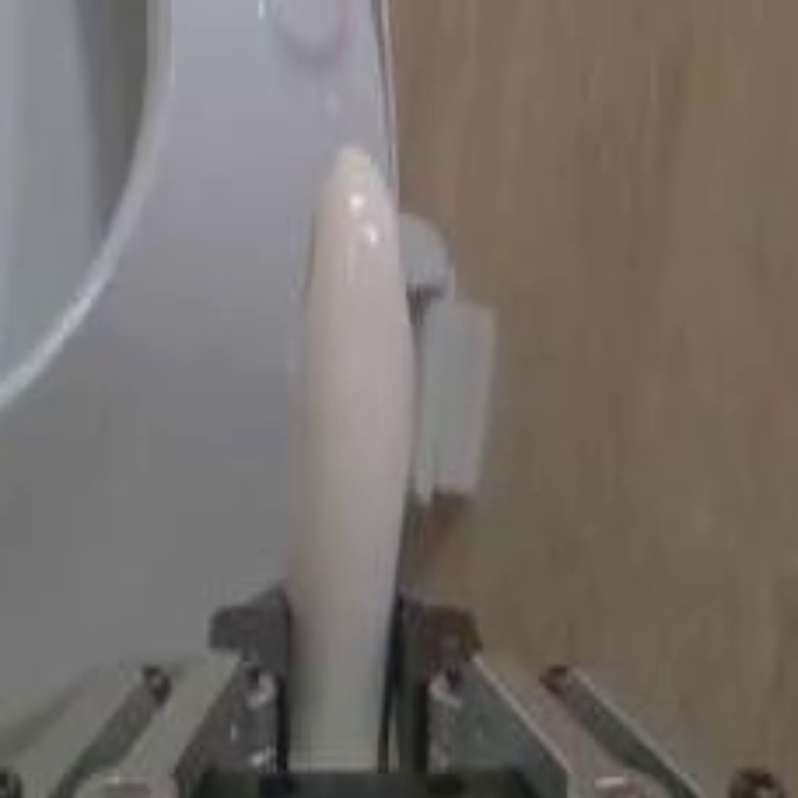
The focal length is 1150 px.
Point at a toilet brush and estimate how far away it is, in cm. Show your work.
Location: (344, 449)
Edges: (298, 457), (410, 463)
Span in pixels = √((410 - 298)² + (463 - 457)²) = 112 px
True span ≈ 1.7 cm
Distance from the camera = focal length · true span / span in pixels = 1150 · 1.7 / 112 = 17.5 cm
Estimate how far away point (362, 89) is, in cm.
36.2
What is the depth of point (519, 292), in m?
0.776
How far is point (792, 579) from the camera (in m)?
0.607
